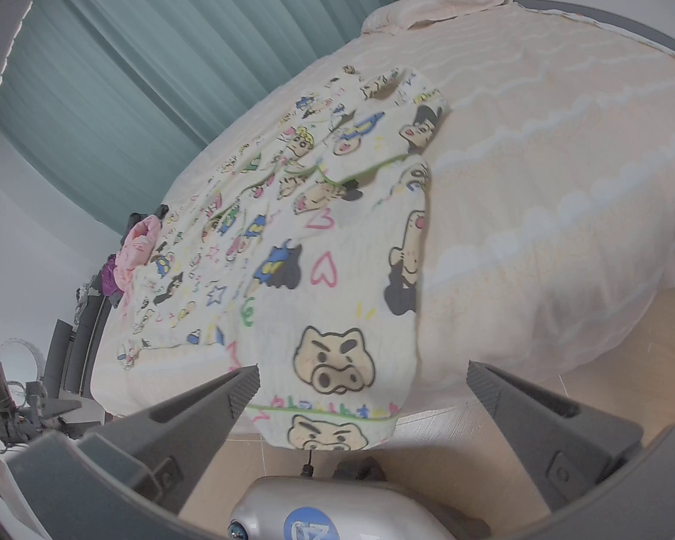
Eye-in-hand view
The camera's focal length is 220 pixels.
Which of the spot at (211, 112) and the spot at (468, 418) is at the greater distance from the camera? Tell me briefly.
The spot at (211, 112) is the farther one.

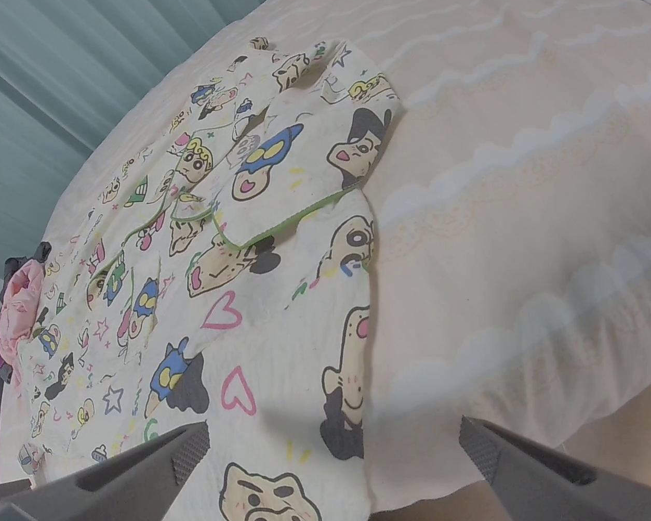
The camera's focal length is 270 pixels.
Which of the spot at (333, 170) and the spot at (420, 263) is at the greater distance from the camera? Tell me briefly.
The spot at (333, 170) is the farther one.

